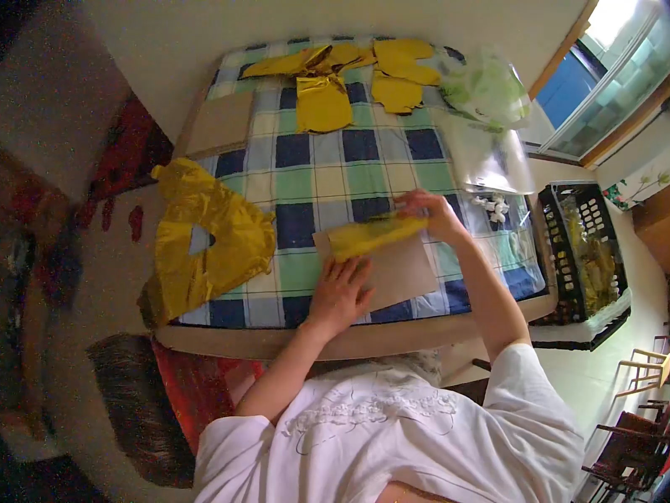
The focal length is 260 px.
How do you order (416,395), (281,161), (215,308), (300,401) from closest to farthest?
(416,395), (300,401), (215,308), (281,161)

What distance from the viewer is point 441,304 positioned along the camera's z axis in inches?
16.98

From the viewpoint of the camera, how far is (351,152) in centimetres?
51.8

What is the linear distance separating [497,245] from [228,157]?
2.022 feet

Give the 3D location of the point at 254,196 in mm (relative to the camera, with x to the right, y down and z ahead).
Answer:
(-161, -110, 493)

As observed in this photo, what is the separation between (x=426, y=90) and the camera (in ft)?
1.86

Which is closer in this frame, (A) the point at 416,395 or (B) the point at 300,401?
(A) the point at 416,395

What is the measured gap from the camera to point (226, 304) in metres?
0.44

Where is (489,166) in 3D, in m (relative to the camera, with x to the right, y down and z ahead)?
(0.357, -0.198, 0.497)

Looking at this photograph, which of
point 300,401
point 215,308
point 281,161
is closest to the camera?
point 300,401

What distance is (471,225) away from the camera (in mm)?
471

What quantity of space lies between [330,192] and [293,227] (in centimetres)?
10.0

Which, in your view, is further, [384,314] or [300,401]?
[384,314]

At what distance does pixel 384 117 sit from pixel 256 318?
52.3 cm

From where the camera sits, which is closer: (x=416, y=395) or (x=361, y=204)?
(x=416, y=395)

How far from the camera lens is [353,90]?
56.6cm

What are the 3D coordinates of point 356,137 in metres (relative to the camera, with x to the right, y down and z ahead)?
(0.046, -0.252, 0.532)

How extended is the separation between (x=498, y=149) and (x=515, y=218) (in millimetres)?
182

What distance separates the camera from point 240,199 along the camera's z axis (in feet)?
1.61

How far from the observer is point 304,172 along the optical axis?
50.4cm

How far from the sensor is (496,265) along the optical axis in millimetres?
453

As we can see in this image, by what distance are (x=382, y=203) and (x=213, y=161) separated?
1.279ft

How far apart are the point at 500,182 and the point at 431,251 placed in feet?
0.82
